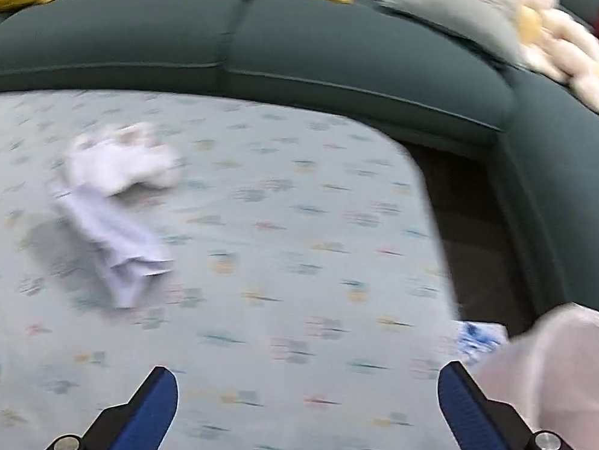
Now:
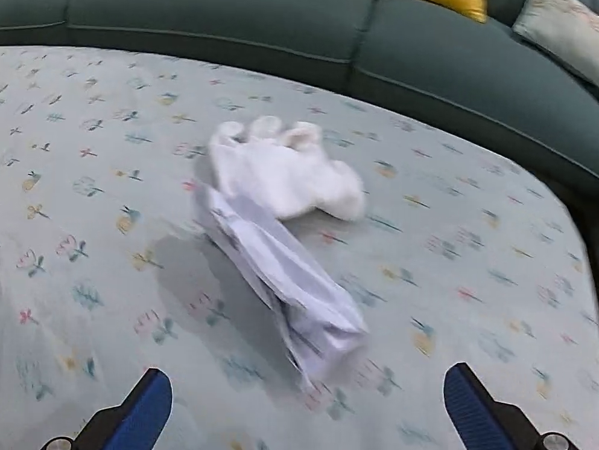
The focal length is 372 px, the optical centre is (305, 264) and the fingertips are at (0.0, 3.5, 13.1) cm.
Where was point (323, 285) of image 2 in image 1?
[132, 233]
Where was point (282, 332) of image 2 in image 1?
[103, 271]
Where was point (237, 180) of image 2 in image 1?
[83, 175]
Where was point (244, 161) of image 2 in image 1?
[87, 160]
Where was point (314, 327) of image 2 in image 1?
[122, 263]
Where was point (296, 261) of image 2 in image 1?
[110, 218]
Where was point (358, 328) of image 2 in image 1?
[157, 259]
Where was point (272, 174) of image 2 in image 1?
[104, 165]
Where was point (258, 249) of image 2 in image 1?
[81, 217]
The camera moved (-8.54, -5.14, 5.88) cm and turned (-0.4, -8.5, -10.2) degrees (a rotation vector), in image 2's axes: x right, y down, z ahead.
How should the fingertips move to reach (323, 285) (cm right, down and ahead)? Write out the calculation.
Same point in image 1: (132, 233)
Lens distortion: too large to triangulate
Depth by eye ≈ 18.9 cm
Right of the camera = (x - centre x) × depth / focal length = (323 - 305) × 18.9 / 372 = 0.9 cm
Down from the camera = (y - centre y) × depth / focal length = (285 - 264) × 18.9 / 372 = 1.1 cm
Offset = (right, down, depth) - fingertips = (0.9, 1.1, 18.9) - (0.0, 3.5, 13.1) = (0.9, -2.4, 5.8) cm
Between the fingers? no
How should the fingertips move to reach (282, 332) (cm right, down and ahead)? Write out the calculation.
Same point in image 1: (103, 271)
Lens distortion: too large to triangulate
Depth by eye ≈ 17.5 cm
Right of the camera = (x - centre x) × depth / focal length = (282 - 305) × 17.5 / 372 = -1.1 cm
Down from the camera = (y - centre y) × depth / focal length = (332 - 264) × 17.5 / 372 = 3.2 cm
Offset = (right, down, depth) - fingertips = (-1.1, 3.2, 17.5) - (0.0, 3.5, 13.1) = (-1.1, -0.3, 4.4) cm
Between the fingers? no
